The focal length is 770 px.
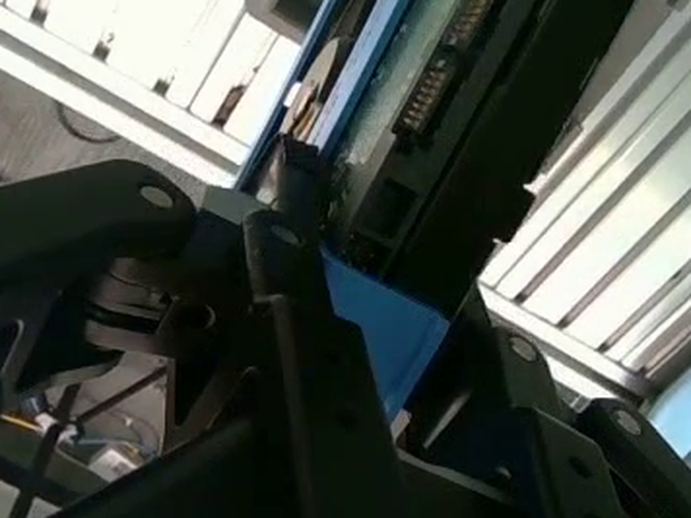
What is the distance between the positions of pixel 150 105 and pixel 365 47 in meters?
0.324

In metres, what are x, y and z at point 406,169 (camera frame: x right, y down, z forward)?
(0.010, -0.014, 0.126)

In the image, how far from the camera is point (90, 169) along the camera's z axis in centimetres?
10.7

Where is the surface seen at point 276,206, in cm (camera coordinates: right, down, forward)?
(-1.2, -0.9, 13.2)

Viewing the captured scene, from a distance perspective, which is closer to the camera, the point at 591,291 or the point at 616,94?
the point at 616,94

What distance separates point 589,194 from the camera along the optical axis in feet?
1.658

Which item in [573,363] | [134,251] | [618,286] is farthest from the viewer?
[573,363]

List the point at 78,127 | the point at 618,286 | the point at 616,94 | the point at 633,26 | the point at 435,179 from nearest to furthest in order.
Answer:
the point at 435,179 < the point at 633,26 < the point at 616,94 < the point at 618,286 < the point at 78,127

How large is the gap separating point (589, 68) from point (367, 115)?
4.4 centimetres

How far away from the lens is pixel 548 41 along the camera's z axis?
0.405 ft

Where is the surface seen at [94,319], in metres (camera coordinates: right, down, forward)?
(-0.035, 0.008, 0.106)

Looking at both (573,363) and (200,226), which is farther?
(573,363)

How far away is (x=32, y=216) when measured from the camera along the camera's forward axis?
3.64 inches

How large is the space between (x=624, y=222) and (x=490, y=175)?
0.420 m

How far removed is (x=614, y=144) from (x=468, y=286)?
0.393 m

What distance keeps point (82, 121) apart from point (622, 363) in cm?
107.7

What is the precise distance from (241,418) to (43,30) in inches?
16.60

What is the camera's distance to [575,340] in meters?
0.566

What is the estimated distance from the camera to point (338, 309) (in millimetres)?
124

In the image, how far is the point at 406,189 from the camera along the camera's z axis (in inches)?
5.00

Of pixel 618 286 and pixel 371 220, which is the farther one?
pixel 618 286

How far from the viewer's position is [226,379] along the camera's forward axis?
0.100m

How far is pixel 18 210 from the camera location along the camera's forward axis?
0.092m
